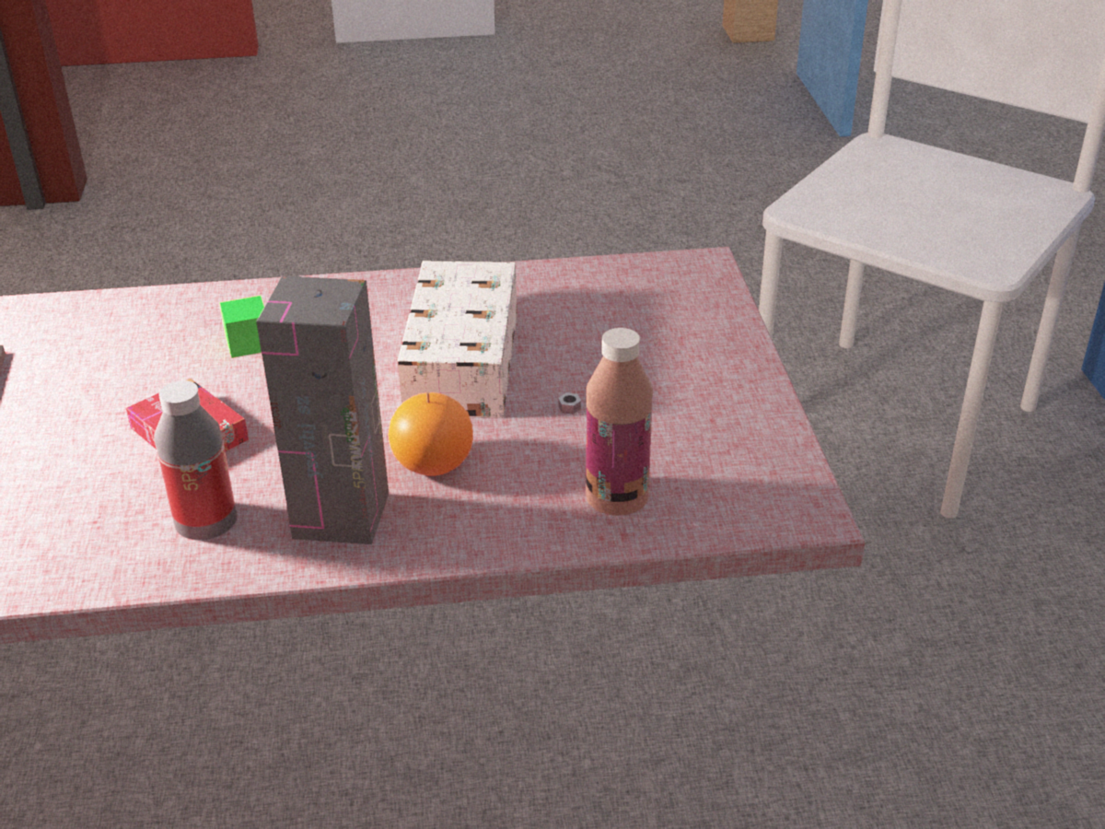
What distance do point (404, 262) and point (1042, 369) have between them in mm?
1381

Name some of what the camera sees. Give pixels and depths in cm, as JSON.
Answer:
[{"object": "bottle", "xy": [193, 464], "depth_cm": 109.1}]

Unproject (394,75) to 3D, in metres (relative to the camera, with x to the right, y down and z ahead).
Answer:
(-0.459, -0.987, 3.930)

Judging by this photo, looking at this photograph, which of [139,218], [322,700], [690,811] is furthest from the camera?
[139,218]

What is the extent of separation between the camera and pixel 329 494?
3.614ft

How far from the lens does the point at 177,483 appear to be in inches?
43.40

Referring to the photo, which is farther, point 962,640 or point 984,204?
point 984,204

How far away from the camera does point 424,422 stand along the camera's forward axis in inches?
45.72

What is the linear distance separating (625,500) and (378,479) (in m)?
0.210

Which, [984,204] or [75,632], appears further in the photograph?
[984,204]

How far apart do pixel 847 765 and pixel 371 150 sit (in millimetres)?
2196

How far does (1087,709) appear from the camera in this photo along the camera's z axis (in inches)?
77.64

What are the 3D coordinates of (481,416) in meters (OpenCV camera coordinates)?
(-0.067, 0.002, 1.272)

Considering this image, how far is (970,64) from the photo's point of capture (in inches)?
91.09

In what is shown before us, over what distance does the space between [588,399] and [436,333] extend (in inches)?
8.98

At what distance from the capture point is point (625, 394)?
3.569 ft

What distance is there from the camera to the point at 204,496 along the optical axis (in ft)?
3.650

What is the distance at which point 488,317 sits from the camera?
4.260 ft
